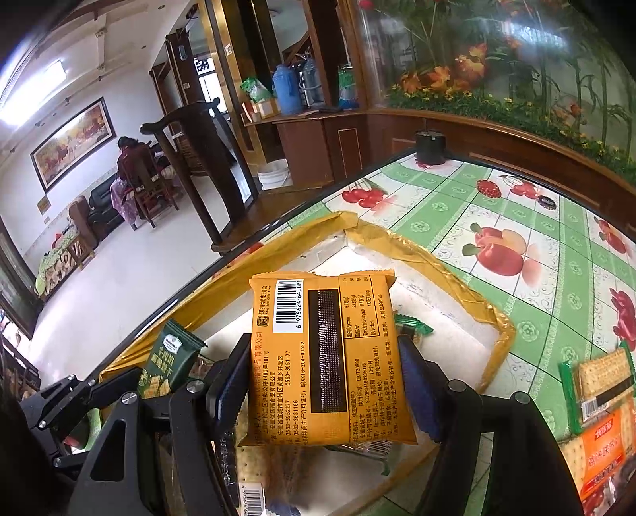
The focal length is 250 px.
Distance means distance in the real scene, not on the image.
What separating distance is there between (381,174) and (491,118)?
85.0 centimetres

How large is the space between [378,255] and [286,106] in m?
1.501

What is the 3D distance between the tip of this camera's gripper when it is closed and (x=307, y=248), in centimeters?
11.1

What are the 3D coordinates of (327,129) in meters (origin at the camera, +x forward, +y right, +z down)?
(1.150, 0.019, -0.770)

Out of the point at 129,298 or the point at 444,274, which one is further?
the point at 129,298

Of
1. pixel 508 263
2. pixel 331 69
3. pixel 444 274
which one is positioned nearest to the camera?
pixel 444 274

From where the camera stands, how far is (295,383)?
3.65 inches

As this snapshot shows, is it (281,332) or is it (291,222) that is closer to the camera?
(281,332)

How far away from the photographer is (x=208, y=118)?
0.730m

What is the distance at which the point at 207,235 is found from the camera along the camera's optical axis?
1908 millimetres

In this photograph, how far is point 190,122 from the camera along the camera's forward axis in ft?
2.132

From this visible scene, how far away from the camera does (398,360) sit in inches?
3.86

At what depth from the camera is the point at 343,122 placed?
1.114m

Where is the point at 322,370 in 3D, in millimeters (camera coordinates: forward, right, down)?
(96, -1, 40)

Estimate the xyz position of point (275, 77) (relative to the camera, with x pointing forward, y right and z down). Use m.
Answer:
(1.127, -0.299, -1.213)

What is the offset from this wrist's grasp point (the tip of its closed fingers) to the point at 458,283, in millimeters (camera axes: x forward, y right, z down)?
(25, 94, -29)

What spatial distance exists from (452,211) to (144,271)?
2.333 meters

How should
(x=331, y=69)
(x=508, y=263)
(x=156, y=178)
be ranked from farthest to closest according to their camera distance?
(x=156, y=178)
(x=331, y=69)
(x=508, y=263)

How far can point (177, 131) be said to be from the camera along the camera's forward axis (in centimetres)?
338.2

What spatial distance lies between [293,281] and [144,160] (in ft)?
10.124

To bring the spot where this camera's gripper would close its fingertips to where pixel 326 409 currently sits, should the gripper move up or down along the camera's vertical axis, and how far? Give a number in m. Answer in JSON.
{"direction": "down", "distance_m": 0.018}

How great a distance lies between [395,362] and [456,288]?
90 millimetres

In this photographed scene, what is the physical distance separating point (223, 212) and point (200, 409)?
2.366 m

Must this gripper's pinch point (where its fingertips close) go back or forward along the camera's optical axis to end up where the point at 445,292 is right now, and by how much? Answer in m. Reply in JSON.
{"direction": "forward", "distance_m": 0.035}

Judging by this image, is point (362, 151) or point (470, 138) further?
point (362, 151)

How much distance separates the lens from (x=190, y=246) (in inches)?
72.58

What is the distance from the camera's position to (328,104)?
116.3cm
